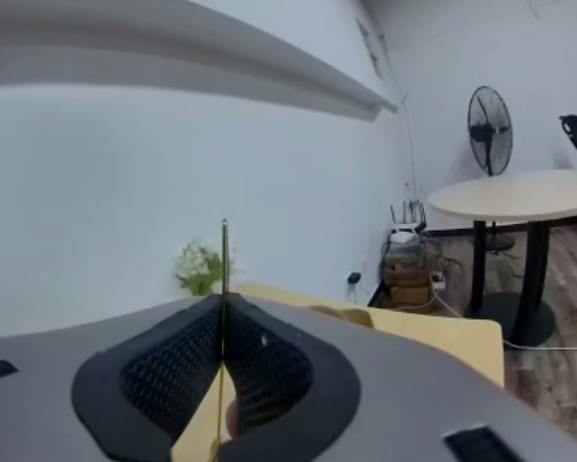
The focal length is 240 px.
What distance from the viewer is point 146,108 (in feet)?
1.401

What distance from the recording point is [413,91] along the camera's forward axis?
7.475 feet

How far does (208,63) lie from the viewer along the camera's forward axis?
22.31 inches

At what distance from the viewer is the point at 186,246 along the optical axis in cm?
55.1

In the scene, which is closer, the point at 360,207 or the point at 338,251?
the point at 338,251

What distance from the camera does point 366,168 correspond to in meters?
1.703

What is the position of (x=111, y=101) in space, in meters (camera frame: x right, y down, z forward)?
(-0.369, -0.272, 0.357)

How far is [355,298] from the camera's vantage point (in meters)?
1.509

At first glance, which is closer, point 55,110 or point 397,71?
point 55,110

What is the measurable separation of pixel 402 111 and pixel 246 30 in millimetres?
2457

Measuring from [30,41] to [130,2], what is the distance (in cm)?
23.4

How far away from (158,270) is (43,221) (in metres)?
0.272

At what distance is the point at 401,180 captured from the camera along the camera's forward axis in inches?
97.83

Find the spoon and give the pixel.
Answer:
[224,257]

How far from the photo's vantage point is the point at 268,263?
81.4 centimetres

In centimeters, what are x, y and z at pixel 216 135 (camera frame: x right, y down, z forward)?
(-19.7, -27.0, 61.0)

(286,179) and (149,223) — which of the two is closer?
(149,223)

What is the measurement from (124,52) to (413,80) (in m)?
2.836
